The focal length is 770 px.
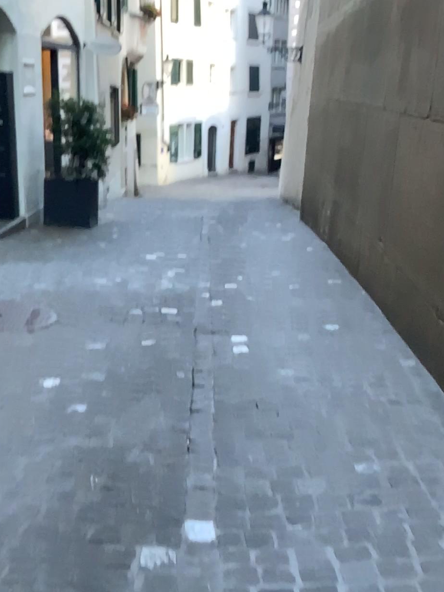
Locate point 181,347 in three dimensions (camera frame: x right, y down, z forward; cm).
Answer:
(-23, 29, 438)

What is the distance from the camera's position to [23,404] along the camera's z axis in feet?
11.1

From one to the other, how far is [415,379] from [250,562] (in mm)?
1849

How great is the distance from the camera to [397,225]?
479 centimetres

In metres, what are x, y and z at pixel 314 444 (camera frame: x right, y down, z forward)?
(0.36, 0.58, 3.07)

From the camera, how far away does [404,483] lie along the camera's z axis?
272cm

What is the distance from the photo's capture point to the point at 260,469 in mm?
2850

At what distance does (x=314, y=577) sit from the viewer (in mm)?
2172

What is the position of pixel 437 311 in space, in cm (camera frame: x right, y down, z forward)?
(102, 7, 372)

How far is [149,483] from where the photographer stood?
270 centimetres

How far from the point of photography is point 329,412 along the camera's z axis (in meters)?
3.41

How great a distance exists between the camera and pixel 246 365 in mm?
4087

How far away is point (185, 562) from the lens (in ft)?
7.31
